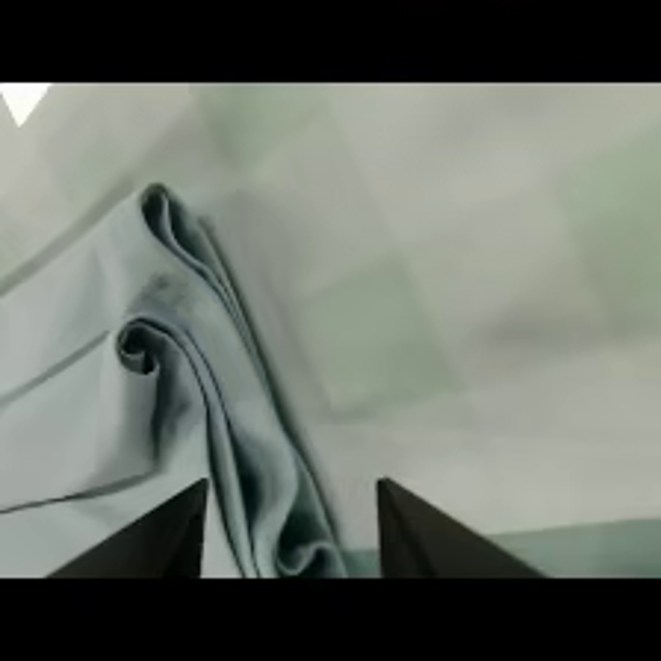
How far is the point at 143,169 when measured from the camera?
240 millimetres

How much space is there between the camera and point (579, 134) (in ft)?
0.498

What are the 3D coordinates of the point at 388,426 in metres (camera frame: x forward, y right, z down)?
(0.215, 0.032, 0.019)

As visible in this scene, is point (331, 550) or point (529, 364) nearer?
point (529, 364)

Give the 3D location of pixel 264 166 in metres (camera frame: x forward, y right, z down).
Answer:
(0.208, -0.007, -0.062)

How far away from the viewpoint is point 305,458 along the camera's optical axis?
0.242 m

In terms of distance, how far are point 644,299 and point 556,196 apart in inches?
1.23

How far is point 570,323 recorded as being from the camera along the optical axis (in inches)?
6.58

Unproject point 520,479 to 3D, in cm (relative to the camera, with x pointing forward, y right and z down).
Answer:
(19.1, 6.6, 3.2)

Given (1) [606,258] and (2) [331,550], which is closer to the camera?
(1) [606,258]

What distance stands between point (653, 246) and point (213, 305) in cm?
13.9

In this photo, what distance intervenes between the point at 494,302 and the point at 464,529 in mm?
60

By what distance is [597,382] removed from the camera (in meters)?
0.169

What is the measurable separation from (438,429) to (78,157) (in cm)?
16.9

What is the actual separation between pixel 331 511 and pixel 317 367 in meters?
0.056

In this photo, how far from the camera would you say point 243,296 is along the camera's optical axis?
23.4cm

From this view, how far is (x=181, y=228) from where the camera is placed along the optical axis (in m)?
0.236

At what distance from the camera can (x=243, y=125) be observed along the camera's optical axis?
8.16 inches

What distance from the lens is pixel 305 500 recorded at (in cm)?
24.5
